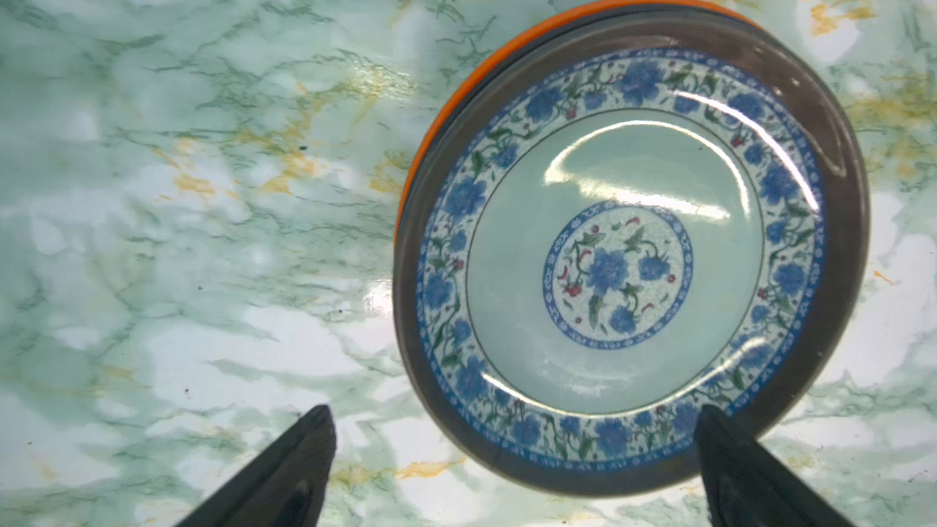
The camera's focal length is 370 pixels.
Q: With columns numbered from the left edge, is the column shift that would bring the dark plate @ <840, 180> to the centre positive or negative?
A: negative
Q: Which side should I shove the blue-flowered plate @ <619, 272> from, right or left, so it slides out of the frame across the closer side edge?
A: left
